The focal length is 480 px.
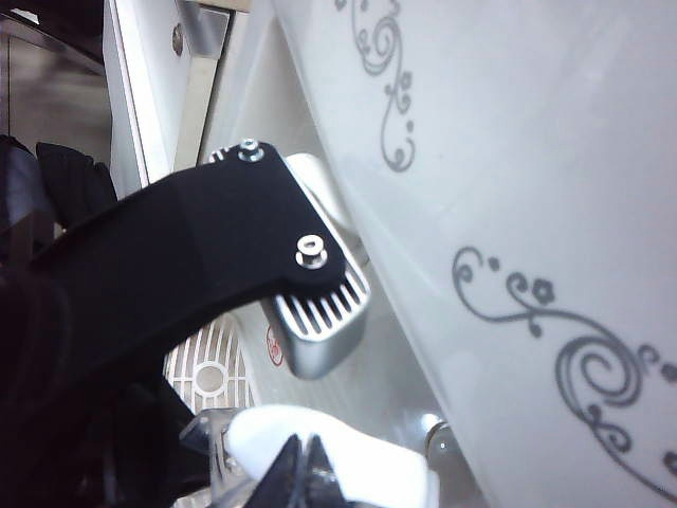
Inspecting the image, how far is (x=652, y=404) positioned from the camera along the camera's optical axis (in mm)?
70

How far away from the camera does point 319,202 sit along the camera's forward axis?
15.3 cm

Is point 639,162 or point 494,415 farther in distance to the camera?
point 494,415

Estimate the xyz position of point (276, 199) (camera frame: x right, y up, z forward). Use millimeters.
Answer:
(-17, 14, 123)

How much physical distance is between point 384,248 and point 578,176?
5.4cm

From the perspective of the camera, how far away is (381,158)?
12.2 cm

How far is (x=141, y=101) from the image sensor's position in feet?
1.579

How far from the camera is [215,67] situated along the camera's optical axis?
1.181 feet

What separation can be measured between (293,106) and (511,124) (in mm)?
110

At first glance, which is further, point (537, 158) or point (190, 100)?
point (190, 100)

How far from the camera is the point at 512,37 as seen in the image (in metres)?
0.087

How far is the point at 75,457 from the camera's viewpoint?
117 mm

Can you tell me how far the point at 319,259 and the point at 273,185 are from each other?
2.8cm

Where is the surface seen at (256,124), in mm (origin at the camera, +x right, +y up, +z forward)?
(-38, 56, 210)

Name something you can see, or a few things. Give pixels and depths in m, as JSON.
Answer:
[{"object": "white vertical switch", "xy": [361, 466], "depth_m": 0.100}]

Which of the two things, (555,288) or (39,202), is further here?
(39,202)

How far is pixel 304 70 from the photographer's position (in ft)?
0.514

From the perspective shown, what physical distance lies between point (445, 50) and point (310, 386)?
204 millimetres
